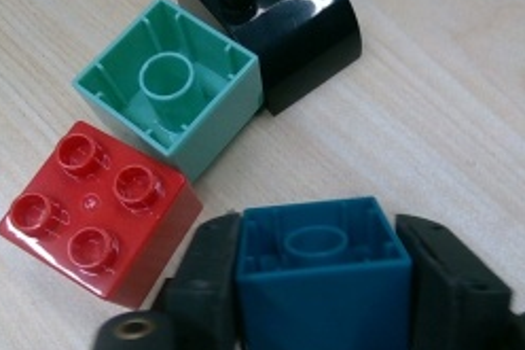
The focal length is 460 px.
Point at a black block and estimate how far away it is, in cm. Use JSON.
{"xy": [280, 20], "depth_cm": 11.6}
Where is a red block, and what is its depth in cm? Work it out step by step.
Location: (96, 211)
Endpoints: (39, 171), (170, 253)
Size in pixels = sqrt((170 - 39)^2 + (253 - 171)^2) = 155 px
Actual size: about 3.5 cm
Depth = focal length * actual size / size in pixels = 460 * 3.5 / 155 = 10.4 cm
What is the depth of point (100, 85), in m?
0.111
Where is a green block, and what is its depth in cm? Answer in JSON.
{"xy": [176, 83], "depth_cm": 11.4}
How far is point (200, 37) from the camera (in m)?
0.112
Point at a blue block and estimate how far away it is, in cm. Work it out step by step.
Location: (322, 285)
Endpoints: (240, 306), (408, 291)
Size in pixels = sqrt((408 - 240)^2 + (306 - 291)^2) = 169 px
Actual size: about 2.9 cm
Depth = focal length * actual size / size in pixels = 460 * 2.9 / 169 = 7.9 cm
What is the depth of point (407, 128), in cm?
12.6
